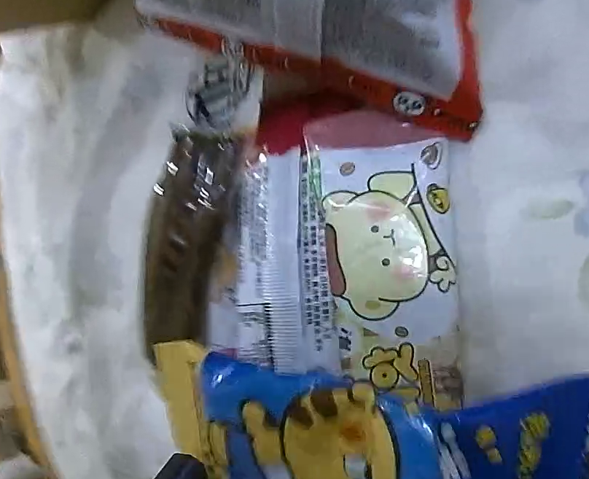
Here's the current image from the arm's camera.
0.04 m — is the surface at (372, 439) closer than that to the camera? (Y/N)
N

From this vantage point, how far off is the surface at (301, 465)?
0.088 m

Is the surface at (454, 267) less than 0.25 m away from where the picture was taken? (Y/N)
Y

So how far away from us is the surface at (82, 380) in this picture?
0.228 m

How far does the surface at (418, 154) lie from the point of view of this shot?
0.108 m

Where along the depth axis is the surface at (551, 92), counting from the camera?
0.092 m

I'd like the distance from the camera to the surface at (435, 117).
0.106 m

